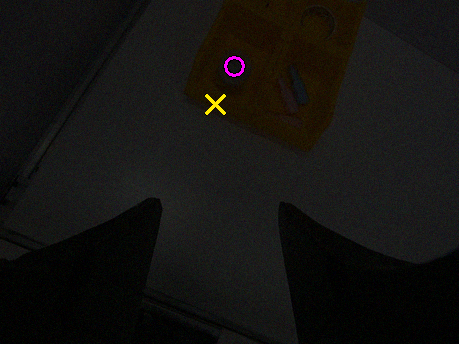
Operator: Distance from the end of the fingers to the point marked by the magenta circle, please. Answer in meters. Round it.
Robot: Roughly 0.38m
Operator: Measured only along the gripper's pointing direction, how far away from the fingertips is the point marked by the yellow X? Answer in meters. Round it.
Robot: Roughly 0.31m
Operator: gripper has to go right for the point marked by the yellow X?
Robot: No
